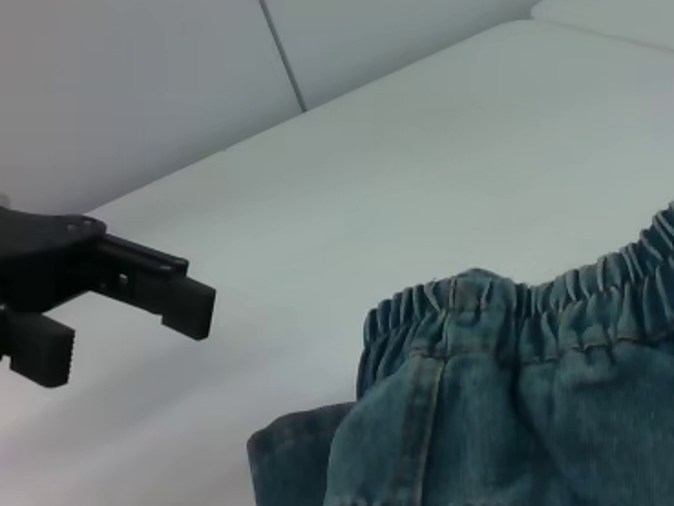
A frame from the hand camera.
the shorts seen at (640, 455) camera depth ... 34.2 cm
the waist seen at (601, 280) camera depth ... 36.5 cm
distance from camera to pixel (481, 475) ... 34.7 cm
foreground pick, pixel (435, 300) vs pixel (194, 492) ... pixel (435, 300)
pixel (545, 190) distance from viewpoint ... 60.2 cm
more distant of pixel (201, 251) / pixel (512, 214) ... pixel (201, 251)
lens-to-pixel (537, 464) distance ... 35.2 cm
